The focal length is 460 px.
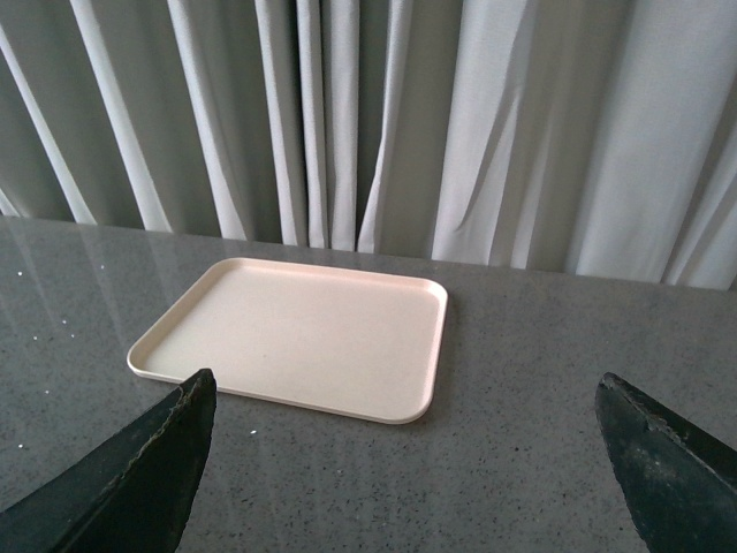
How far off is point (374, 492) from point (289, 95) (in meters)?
0.451

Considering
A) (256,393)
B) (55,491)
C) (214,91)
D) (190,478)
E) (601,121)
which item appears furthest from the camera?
(214,91)

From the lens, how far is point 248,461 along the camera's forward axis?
369 millimetres

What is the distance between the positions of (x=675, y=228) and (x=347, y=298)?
0.393m

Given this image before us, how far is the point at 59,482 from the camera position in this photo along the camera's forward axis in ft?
0.215

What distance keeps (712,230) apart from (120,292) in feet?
2.362

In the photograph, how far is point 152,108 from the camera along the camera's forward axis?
630mm

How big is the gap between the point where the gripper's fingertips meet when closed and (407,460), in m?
0.295

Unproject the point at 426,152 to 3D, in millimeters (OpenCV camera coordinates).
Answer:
(73, -164, 581)

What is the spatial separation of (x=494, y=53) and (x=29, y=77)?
0.613 meters

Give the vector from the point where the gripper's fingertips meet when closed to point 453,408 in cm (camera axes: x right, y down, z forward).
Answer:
(6.8, 9.2, 31.4)

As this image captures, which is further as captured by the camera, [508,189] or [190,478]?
[508,189]

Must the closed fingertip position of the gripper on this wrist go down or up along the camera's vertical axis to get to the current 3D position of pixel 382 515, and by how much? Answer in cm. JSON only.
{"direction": "down", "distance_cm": 14.6}

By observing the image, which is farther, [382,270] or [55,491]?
[382,270]

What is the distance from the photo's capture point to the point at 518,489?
0.346m

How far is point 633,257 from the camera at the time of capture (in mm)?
567

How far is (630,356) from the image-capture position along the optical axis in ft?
1.548

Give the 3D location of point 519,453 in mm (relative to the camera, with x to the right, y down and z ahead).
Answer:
(124, 140, 373)

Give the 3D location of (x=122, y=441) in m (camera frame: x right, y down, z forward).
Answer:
(-0.040, 0.026, 0.074)

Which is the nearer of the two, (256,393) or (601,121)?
(256,393)

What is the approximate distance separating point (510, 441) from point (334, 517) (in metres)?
0.158

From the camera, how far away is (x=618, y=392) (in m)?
0.092

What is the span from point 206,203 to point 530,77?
49.4 centimetres

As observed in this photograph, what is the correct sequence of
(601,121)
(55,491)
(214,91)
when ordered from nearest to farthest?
(55,491), (601,121), (214,91)

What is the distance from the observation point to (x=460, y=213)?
1.905ft

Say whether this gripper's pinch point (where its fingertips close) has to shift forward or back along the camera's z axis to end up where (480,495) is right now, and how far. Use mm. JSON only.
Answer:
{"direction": "forward", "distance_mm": 242}

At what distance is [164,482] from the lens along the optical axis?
77 millimetres
